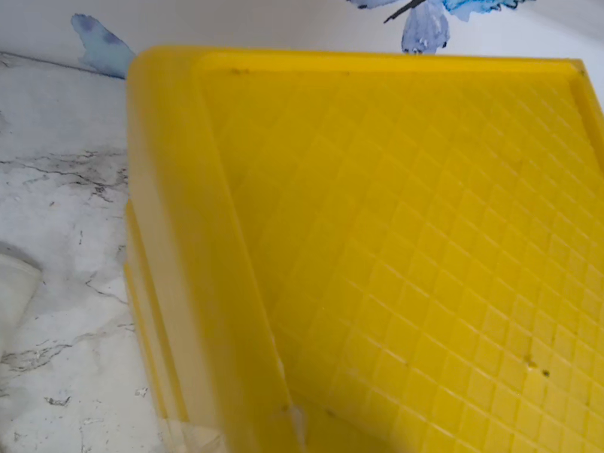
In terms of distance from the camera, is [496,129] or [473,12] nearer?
[496,129]

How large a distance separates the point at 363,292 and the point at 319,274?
0.013m

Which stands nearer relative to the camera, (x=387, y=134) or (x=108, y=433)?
(x=387, y=134)

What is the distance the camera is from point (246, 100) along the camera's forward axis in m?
0.109

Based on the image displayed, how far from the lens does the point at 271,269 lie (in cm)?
9.5

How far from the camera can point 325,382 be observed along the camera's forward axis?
89 millimetres

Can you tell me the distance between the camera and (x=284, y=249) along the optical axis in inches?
3.87

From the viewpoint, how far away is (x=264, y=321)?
82 millimetres

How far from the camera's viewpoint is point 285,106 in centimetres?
11.4

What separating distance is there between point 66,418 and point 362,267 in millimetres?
236

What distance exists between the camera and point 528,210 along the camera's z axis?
0.468ft

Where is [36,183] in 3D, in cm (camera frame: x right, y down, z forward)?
(-18.1, -2.5, 28.7)

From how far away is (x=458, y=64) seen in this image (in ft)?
0.490

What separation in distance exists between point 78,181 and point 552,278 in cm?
29.8

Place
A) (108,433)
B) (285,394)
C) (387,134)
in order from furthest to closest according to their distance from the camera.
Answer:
(108,433)
(387,134)
(285,394)

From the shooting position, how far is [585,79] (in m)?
0.177

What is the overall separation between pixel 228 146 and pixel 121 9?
244 millimetres

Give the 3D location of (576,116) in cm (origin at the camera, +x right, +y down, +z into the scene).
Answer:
(11.7, -4.3, 17.5)

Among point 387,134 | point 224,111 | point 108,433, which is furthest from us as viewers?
point 108,433

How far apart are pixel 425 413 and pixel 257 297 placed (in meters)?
0.053

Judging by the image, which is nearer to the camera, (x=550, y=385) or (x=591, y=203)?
(x=550, y=385)

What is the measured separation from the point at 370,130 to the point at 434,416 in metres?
0.078

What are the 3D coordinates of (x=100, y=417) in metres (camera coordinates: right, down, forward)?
(-0.129, 0.116, 0.250)
